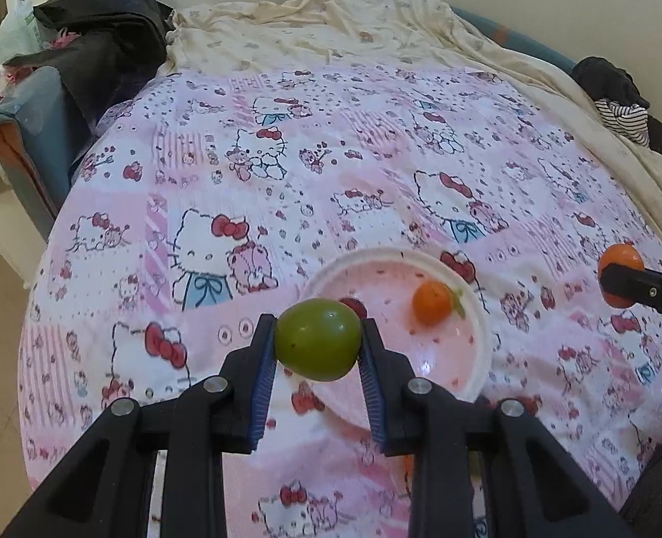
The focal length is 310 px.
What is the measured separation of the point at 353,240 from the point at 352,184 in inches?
4.19

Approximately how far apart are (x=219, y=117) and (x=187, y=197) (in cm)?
22.6

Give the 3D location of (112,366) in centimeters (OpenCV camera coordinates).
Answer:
(-19.4, 9.2, 22.3)

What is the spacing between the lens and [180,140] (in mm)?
415

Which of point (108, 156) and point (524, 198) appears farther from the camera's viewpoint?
point (524, 198)

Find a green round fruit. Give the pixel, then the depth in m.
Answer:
(318, 345), 0.103 m

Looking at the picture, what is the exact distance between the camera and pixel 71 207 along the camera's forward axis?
0.270 m

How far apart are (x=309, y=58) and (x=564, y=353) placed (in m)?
0.896

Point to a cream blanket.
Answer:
(365, 32)

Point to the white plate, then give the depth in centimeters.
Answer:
[477, 368], 27.3 centimeters

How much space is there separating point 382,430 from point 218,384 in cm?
4.5

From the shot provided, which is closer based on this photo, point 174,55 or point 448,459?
point 448,459

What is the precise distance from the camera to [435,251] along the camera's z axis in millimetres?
353

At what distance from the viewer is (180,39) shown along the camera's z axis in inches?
30.63

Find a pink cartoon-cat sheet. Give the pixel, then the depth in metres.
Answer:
[365,185], 0.421 metres

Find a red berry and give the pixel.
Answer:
(353,307)

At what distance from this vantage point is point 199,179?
37.9 cm

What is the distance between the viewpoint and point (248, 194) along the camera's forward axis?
0.382 m

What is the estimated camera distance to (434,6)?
3.174 feet

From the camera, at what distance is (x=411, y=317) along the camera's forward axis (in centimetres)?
32.3

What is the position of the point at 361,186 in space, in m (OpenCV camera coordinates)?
(0.042, -0.114, 0.421)
